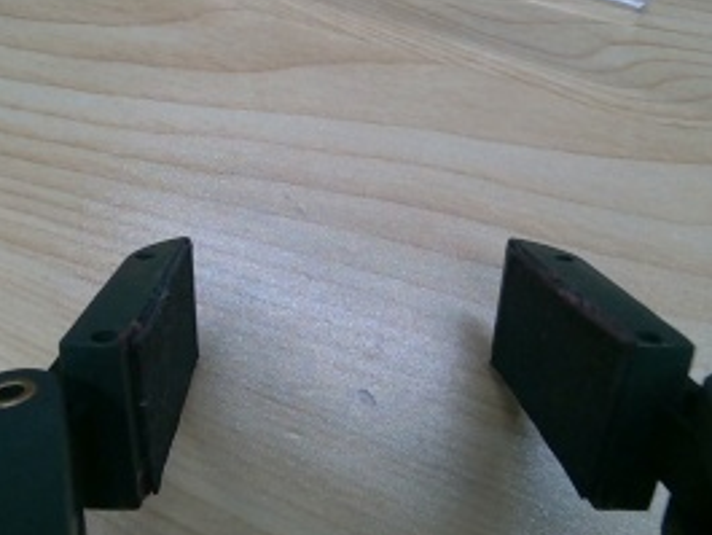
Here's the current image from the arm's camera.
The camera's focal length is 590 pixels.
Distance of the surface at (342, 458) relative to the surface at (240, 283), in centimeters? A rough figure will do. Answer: 4 cm
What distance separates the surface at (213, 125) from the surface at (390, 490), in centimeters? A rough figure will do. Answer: 9 cm
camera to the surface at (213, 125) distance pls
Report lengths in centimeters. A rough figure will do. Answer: 13 cm
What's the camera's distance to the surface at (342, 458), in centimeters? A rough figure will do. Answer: 10 cm
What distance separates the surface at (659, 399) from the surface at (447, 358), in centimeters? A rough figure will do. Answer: 4 cm
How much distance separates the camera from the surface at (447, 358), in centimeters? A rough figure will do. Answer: 11 cm
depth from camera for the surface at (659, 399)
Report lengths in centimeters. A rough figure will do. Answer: 7 cm
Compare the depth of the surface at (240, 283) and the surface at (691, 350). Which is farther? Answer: the surface at (240, 283)
